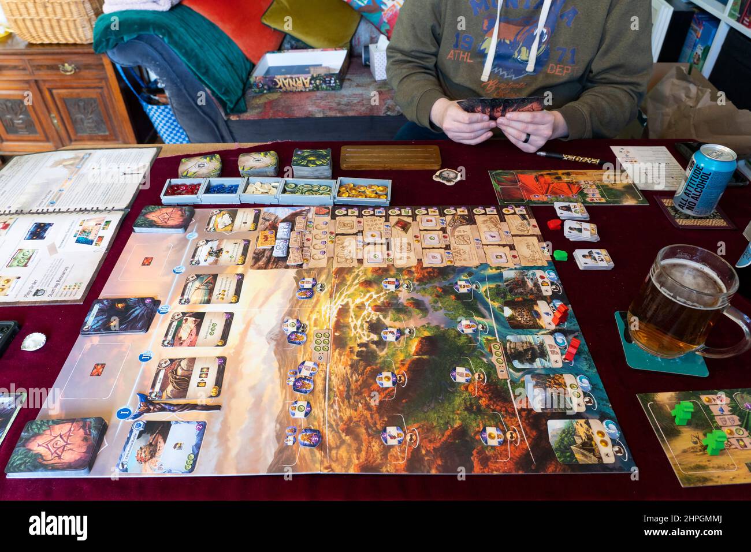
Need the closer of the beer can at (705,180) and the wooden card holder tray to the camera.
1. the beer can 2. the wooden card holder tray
1
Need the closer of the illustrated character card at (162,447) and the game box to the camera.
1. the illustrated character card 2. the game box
1
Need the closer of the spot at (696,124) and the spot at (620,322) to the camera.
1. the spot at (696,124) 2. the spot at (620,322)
2
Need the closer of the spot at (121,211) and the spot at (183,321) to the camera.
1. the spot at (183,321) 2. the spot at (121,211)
1
